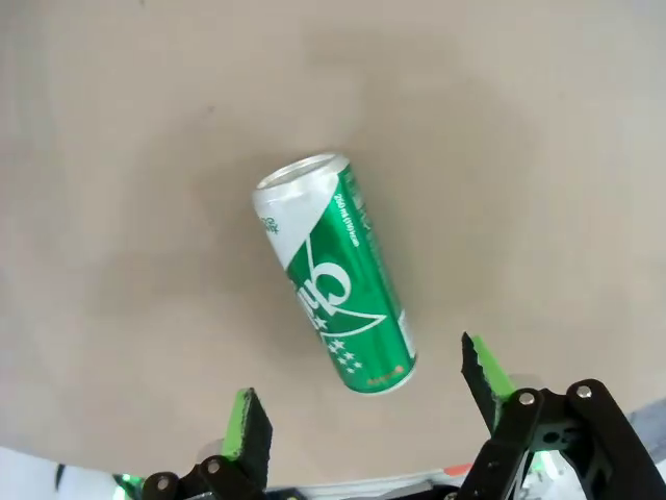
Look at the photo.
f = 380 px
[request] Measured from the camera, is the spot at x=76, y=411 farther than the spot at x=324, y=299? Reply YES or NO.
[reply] YES
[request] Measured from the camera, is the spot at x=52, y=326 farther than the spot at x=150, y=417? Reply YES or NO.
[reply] NO
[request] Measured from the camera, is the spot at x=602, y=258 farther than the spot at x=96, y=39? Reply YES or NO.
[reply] YES
